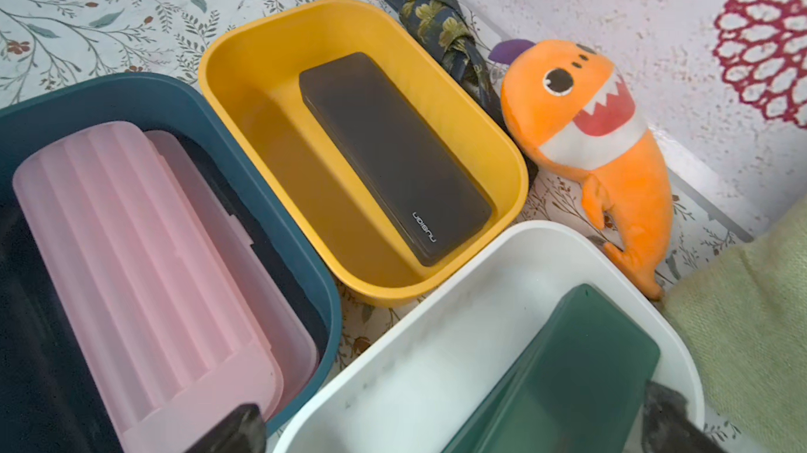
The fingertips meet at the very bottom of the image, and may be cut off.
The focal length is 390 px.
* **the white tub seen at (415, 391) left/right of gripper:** left
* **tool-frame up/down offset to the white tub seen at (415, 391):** down by 13.9 cm
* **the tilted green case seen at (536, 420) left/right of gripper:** right
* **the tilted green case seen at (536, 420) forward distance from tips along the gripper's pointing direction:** 9.4 cm
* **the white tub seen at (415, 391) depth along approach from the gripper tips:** 12.5 cm
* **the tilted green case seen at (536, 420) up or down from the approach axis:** down
